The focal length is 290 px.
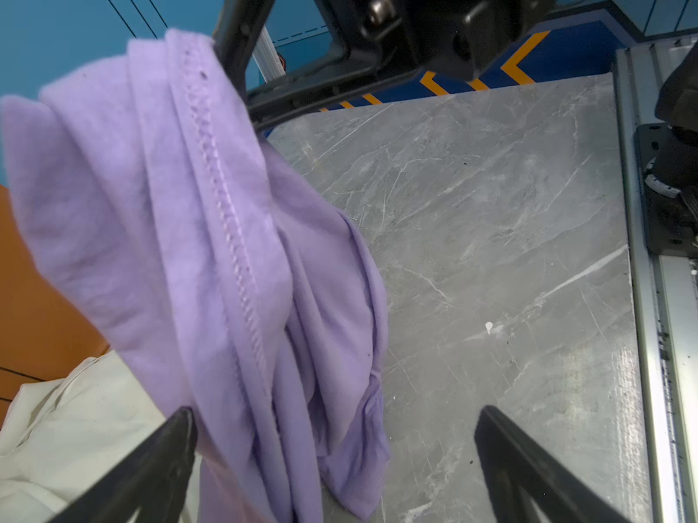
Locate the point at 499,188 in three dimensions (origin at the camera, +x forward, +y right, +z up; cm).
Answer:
(43.5, 21.9, 10.0)

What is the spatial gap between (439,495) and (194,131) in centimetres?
32.1

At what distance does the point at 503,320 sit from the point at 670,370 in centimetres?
13.0

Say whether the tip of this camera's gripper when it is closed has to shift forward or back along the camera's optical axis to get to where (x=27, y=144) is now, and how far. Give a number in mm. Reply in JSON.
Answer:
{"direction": "back", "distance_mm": 19}

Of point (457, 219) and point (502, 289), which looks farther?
point (457, 219)

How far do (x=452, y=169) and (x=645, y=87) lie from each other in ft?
0.96

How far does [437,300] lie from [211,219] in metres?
0.33

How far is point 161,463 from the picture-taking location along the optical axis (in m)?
0.07

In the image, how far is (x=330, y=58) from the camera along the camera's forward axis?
117 mm

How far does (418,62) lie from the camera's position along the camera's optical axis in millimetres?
104

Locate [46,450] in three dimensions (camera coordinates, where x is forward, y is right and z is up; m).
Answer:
(0.298, -0.316, -0.185)

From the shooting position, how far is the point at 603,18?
1.639 ft

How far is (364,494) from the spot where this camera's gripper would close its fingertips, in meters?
0.24

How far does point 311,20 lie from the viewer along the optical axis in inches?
26.17

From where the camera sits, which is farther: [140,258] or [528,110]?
[528,110]

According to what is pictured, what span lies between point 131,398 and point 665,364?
54.4 cm

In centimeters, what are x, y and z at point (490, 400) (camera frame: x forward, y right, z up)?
(29.5, 13.8, -12.7)

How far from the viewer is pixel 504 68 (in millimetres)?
598

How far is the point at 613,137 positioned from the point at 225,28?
535mm

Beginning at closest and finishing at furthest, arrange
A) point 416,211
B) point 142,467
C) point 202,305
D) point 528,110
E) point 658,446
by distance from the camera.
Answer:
point 142,467 → point 202,305 → point 658,446 → point 416,211 → point 528,110

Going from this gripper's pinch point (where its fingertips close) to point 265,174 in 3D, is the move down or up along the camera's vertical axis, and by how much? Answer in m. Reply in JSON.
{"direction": "up", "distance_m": 0.075}

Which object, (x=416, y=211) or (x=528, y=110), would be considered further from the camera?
(x=528, y=110)

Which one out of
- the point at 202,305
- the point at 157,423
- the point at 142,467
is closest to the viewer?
the point at 142,467

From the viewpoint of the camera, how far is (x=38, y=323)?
45.3cm

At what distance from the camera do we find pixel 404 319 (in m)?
0.37

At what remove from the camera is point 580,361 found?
290 millimetres

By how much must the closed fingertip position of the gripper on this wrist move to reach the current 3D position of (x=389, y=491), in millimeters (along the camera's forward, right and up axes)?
(185, 42, -152)
